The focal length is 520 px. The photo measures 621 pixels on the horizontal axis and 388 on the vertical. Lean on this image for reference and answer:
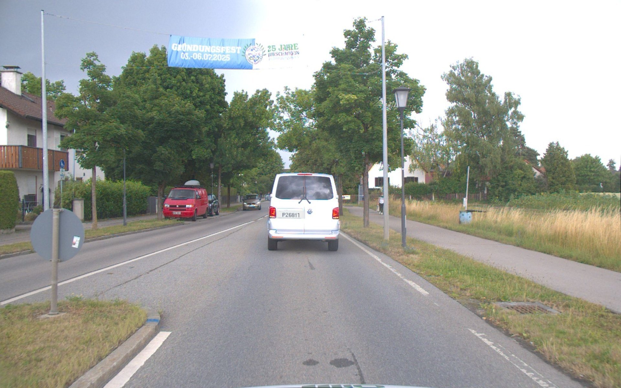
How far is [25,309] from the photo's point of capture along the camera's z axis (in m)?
6.06

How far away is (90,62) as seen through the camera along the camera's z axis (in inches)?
772

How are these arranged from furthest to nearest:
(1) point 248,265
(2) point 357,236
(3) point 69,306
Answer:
(2) point 357,236 → (1) point 248,265 → (3) point 69,306

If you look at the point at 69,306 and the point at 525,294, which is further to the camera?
the point at 525,294

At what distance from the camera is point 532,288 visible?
8437 mm

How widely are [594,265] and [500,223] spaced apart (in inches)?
298

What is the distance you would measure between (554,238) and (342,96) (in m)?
8.72

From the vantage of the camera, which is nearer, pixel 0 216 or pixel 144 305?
pixel 144 305

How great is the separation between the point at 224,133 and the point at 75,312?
4200 centimetres

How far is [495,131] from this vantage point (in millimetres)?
62982

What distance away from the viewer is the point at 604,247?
12606 mm

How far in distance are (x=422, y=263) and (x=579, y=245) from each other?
17.8 ft

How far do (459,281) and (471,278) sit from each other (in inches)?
8.9

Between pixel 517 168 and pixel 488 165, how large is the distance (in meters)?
4.53

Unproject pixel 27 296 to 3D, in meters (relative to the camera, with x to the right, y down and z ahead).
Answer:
(-4.28, 1.49, 7.76)

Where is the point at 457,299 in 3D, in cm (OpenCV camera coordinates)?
(205, 150, 754)

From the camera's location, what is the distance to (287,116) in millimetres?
32541

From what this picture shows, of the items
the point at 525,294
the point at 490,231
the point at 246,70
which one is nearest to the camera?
the point at 525,294

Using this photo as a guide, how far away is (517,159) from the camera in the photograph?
62899mm

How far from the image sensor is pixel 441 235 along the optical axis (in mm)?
19989

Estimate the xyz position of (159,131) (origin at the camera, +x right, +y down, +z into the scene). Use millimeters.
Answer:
(-7467, -2724, 25045)

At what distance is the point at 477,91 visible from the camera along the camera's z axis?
64703 millimetres

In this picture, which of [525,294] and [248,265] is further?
[248,265]
